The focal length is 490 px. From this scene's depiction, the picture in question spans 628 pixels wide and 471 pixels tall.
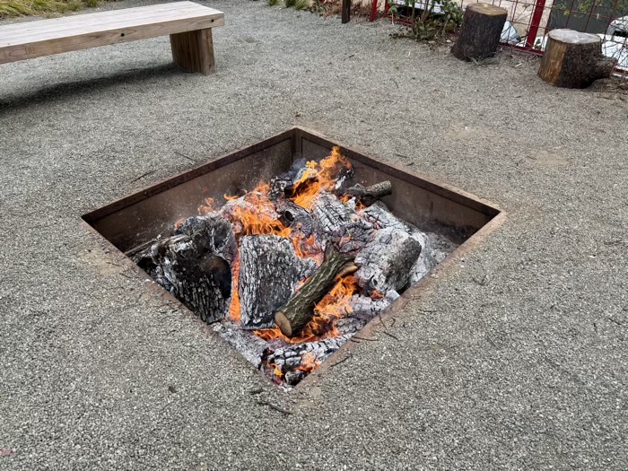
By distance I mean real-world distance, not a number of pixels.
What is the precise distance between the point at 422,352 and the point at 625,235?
1.54 metres

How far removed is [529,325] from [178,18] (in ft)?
14.0

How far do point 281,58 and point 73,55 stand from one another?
2.49 meters

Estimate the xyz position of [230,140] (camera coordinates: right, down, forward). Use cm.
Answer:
(-65, -74, 375)

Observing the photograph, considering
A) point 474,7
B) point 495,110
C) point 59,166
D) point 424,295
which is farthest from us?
point 474,7

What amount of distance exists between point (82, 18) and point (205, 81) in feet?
4.32

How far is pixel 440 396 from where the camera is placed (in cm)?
182

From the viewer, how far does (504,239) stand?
2.66 m

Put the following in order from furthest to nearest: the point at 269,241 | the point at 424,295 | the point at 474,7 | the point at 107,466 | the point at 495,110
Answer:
the point at 474,7 → the point at 495,110 → the point at 269,241 → the point at 424,295 → the point at 107,466

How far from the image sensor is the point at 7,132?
387cm

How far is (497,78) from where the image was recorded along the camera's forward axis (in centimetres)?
496

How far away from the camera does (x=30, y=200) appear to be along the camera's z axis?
300 cm

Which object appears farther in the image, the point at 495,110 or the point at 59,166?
the point at 495,110

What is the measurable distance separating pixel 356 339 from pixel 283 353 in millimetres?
361

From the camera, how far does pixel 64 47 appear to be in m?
4.17

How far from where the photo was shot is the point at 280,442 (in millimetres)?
1656

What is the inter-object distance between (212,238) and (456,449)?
1780 millimetres

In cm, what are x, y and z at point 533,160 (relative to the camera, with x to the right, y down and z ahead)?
(157, -54, 347)

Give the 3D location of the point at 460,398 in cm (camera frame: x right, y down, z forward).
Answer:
(55, 61, 181)

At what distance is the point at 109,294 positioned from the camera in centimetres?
228

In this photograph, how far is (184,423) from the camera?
1722 millimetres

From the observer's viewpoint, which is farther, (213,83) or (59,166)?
(213,83)
